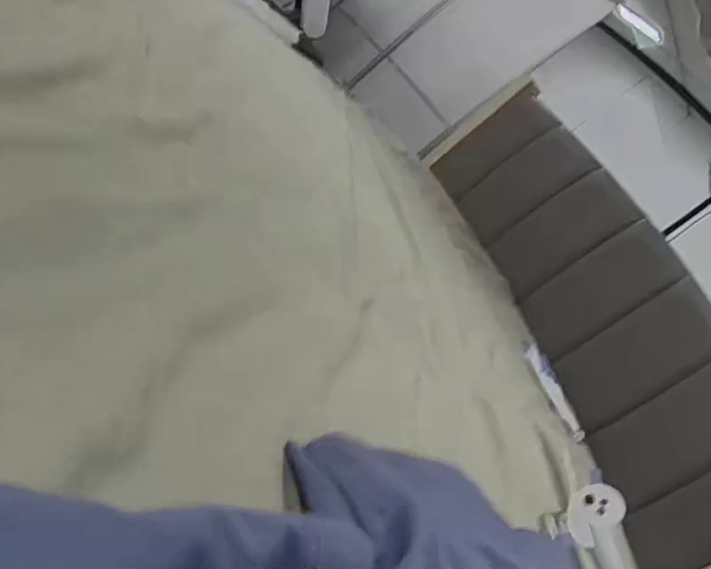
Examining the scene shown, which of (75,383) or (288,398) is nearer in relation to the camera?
(75,383)

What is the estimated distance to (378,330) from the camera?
349 millimetres

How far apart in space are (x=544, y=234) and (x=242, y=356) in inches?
40.69

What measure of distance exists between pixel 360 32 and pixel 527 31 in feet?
4.67

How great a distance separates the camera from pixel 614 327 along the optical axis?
37.44 inches

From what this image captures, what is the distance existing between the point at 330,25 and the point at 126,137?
4359 mm

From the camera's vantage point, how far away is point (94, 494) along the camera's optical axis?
114 mm

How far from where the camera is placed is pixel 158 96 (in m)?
0.31

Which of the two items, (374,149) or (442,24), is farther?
(442,24)

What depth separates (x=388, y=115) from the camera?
3.29 m

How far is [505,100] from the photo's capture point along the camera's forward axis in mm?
1321

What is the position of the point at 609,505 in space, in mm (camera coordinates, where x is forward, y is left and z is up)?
(553, -323, -249)

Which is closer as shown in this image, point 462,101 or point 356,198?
point 356,198

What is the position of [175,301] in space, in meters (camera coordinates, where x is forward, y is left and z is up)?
(0.193, 0.069, -0.005)

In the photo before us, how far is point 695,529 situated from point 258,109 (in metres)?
0.92

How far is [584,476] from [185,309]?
2.420 feet

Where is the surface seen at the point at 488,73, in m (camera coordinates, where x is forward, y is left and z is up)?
(2.878, -0.800, 1.243)

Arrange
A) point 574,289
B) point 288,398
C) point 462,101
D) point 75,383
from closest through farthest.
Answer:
1. point 75,383
2. point 288,398
3. point 574,289
4. point 462,101

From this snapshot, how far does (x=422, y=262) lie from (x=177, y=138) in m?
0.36

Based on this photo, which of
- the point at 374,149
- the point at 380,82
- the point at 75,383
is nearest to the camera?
the point at 75,383

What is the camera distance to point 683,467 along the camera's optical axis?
775 millimetres

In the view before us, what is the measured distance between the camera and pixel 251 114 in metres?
0.44

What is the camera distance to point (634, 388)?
0.88 metres
